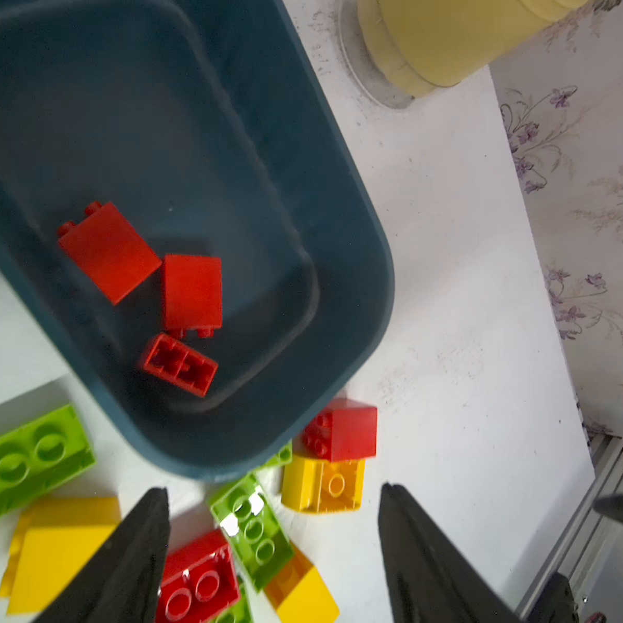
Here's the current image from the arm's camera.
1. For the dark blue bin at (155,107) and the green brick at (6,472), which is closer to the gripper's fingertips?
the green brick
2. Along the image's horizontal axis, which side of the yellow brick at (65,528) do the jaws fall on?
right
3. Which side of the image would the small red lego at (103,243) move toward on its way to the green brick at (6,472), the left or the right?
left
4. The dark blue bin at (155,107) remains still. In the picture, must the small red lego at (103,243) travel down or up to get to it?
up
